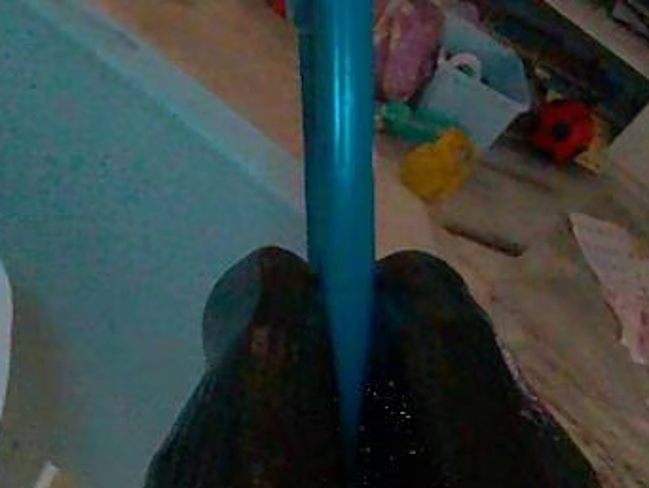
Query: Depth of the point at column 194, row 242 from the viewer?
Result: The point at column 194, row 242 lies at roughly 28 centimeters from the camera.
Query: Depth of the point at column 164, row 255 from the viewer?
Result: The point at column 164, row 255 lies at roughly 28 centimeters from the camera.
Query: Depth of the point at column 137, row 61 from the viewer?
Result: The point at column 137, row 61 lies at roughly 27 centimeters from the camera.
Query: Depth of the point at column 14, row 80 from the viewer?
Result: The point at column 14, row 80 lies at roughly 28 centimeters from the camera.
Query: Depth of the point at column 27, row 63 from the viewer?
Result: The point at column 27, row 63 lies at roughly 27 centimeters from the camera.
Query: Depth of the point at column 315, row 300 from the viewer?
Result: The point at column 315, row 300 lies at roughly 8 centimeters from the camera.
